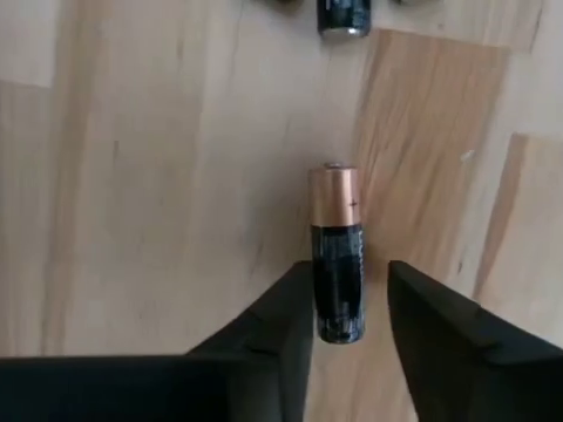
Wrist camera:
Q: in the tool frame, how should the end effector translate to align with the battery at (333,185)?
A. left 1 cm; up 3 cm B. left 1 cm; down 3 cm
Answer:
A
